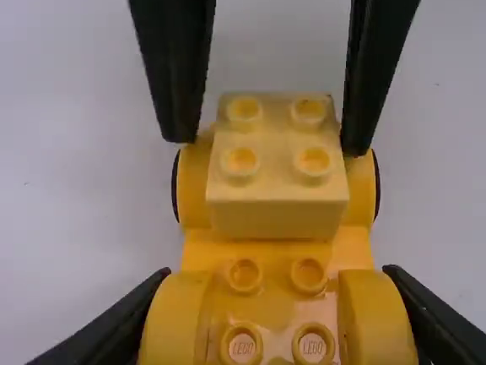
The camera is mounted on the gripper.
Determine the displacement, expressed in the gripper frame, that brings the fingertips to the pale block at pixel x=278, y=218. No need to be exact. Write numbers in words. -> zero millimetres left; twenty-seven millimetres up; five millimetres back
